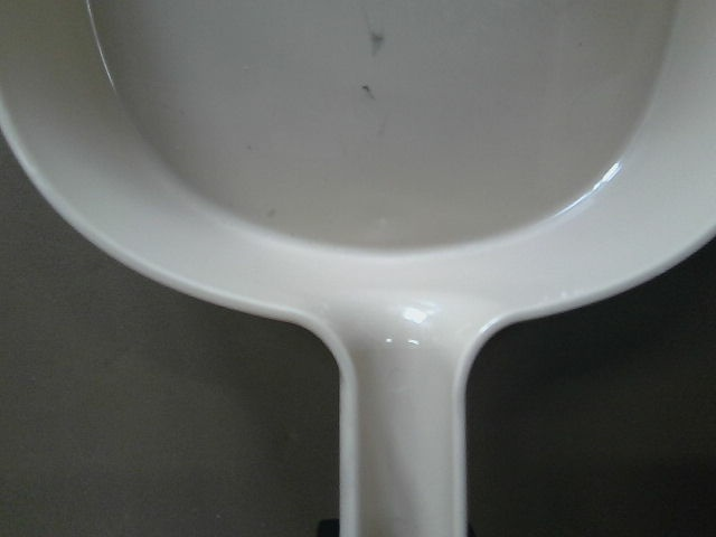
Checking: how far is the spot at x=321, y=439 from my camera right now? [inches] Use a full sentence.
The estimated depth of the spot at x=321, y=439 from the camera is 7.4 in.
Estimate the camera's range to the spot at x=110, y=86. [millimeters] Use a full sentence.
The range from the camera to the spot at x=110, y=86 is 169 mm.
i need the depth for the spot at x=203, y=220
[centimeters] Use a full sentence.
The spot at x=203, y=220 has a depth from the camera of 16.9 cm.
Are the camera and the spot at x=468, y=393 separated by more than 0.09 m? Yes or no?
yes
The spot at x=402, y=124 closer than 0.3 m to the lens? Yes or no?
yes
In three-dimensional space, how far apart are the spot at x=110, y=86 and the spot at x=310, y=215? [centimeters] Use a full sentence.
The 3D distance between the spot at x=110, y=86 and the spot at x=310, y=215 comes to 7.7 cm.
